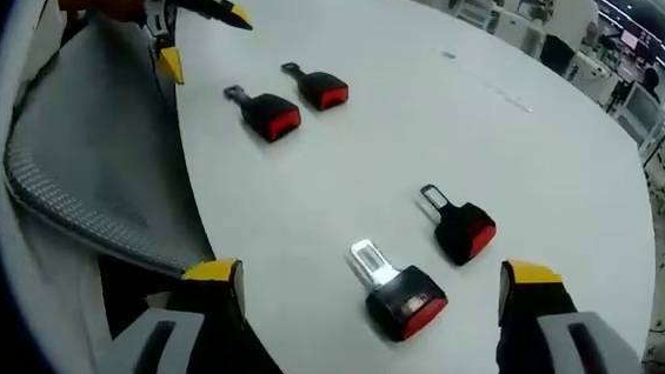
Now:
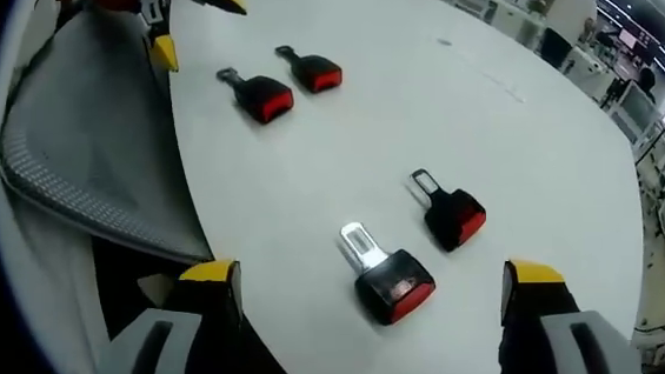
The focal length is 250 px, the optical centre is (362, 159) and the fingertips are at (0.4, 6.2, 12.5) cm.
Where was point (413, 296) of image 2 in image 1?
[425, 312]
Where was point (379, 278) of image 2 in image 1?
[391, 295]
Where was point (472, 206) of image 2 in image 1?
[482, 219]
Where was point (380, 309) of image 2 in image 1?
[392, 326]
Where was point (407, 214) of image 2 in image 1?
[417, 230]
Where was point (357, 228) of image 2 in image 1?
[367, 246]
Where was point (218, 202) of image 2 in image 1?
[226, 220]
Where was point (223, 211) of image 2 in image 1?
[231, 228]
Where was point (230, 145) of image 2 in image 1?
[237, 163]
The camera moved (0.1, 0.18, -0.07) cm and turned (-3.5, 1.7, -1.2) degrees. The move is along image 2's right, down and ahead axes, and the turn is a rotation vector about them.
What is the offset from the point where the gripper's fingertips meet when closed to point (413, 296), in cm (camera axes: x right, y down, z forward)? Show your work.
Same point in image 1: (425, 312)
Lens distortion: too large to triangulate
Estimated depth ≈ 16.4 cm
Right of the camera ≈ 3.9 cm
Down from the camera ≈ 10.3 cm
Offset = (right, down, depth) − fingertips = (3.9, 10.3, 16.4) − (0.4, 6.2, 12.5) = (3.5, 4.1, 3.9) cm
Is that point where the fingertips would close? no
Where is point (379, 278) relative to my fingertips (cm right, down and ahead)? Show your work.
Same point in image 1: (391, 295)
Lens distortion: too large to triangulate
Estimated depth ≈ 17.0 cm
Right of the camera ≈ 1.3 cm
Down from the camera ≈ 8.8 cm
Offset = (right, down, depth) − fingertips = (1.3, 8.8, 17.0) − (0.4, 6.2, 12.5) = (0.9, 2.6, 4.5) cm
Is that point where the fingertips would close? no
